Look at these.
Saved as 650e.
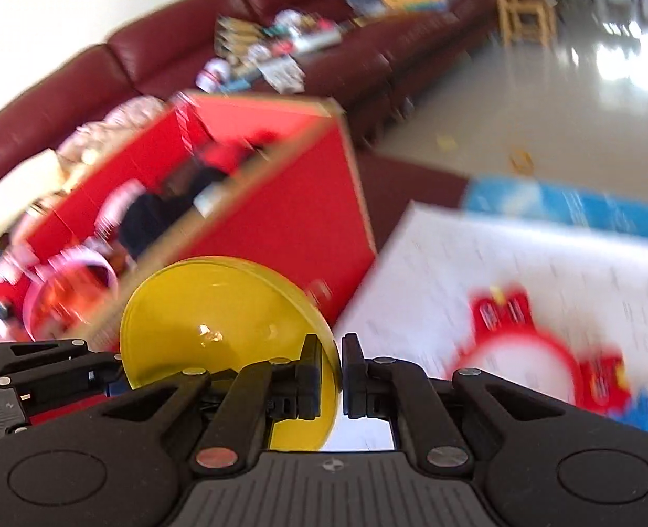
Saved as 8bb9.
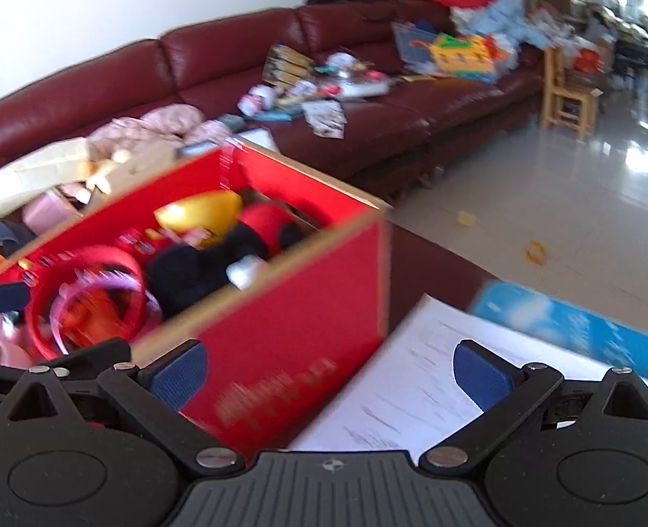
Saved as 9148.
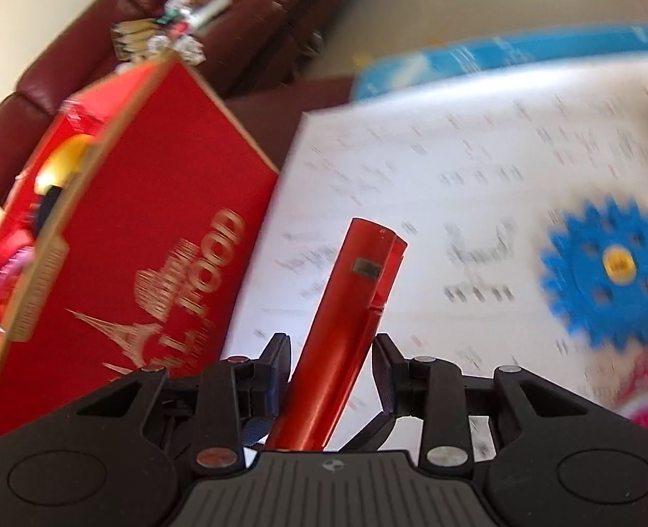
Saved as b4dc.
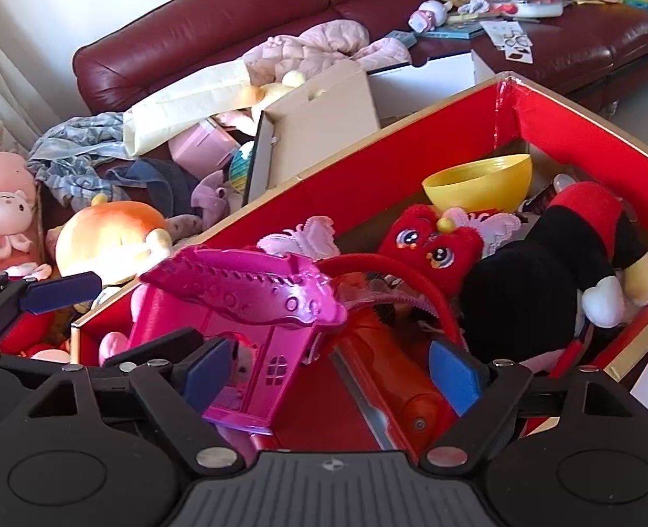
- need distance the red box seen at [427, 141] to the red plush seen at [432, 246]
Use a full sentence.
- The vector from the red box seen at [427, 141] to the red plush seen at [432, 246] has a length of 153mm.
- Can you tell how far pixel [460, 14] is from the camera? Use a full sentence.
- Relative to the camera, pixel [460, 14] sits at a depth of 1163mm.
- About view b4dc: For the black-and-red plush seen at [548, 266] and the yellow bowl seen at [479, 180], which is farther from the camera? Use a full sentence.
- Depth comparison of the black-and-red plush seen at [548, 266] and the yellow bowl seen at [479, 180]: the farther is the yellow bowl.
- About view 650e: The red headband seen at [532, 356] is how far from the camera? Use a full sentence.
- Seen from the camera, the red headband seen at [532, 356] lies at a depth of 335mm.
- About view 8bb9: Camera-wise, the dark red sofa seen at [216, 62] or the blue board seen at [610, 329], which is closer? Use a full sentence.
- Comparing how far the dark red sofa seen at [216, 62] and the blue board seen at [610, 329] are from the camera, the nearer is the blue board.
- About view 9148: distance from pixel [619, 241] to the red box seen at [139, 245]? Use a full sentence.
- The vector from pixel [619, 241] to the red box seen at [139, 245] has a length of 406mm.
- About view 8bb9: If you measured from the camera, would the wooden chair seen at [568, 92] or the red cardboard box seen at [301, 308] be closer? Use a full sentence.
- Of the wooden chair seen at [568, 92] and the red cardboard box seen at [301, 308], the lower depth value goes to the red cardboard box.
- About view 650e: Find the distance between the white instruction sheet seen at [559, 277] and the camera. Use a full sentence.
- The white instruction sheet seen at [559, 277] appears at a camera distance of 383mm.
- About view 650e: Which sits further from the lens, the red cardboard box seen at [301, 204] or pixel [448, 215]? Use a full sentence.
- Of the pair pixel [448, 215] and the red cardboard box seen at [301, 204], the one farther out is pixel [448, 215].
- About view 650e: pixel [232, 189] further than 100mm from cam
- Yes
